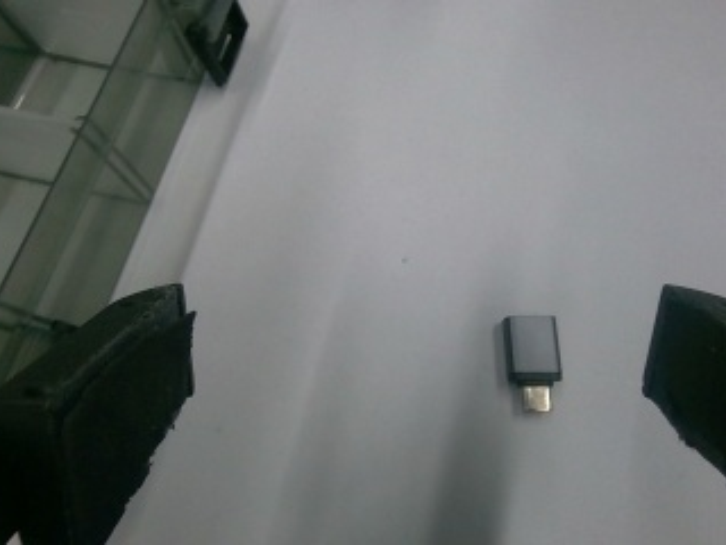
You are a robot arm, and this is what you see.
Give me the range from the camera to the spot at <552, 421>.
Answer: approximately 5.4 inches
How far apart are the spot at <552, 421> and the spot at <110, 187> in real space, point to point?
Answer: approximately 5.5 inches
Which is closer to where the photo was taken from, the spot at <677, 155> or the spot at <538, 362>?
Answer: the spot at <538, 362>
